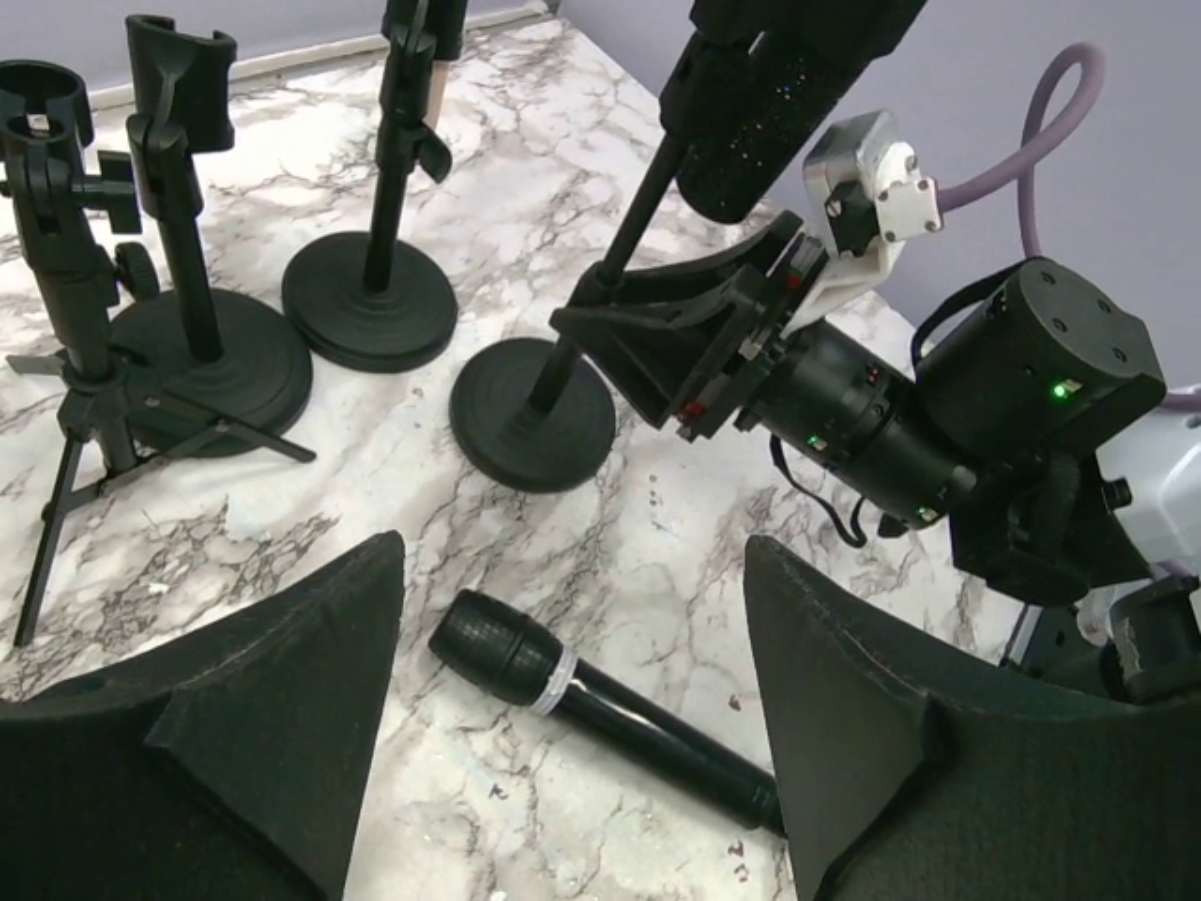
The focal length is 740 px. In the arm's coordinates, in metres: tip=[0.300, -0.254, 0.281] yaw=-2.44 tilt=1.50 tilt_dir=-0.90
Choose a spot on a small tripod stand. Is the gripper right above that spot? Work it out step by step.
Small tripod stand: at (44, 98)
Spot straight below the gripper: (401, 800)
Gap right in the picture ≈ -0.177 m
Gap up in the picture ≈ 0.180 m
Picture right, in the arm's axes = (cos(yaw), sin(yaw)) = (cos(-2.44), sin(-2.44)) = (-0.764, -0.645)
Picture up, in the arm's axes = (-sin(yaw), cos(yaw)) = (0.645, -0.764)
Move = gap right × picture right + gap up × picture up = -0.177 × (-0.764, -0.645) + 0.180 × (0.645, -0.764) = (0.251, -0.023) m
New position = tip + move = (0.300, -0.254) + (0.251, -0.023) = (0.551, -0.277) m
Length of the move = √(0.251² + (-0.023)²) = 0.252 m
Lined up (within 0.02 m)? 0.252 ≥ 0.02, so no
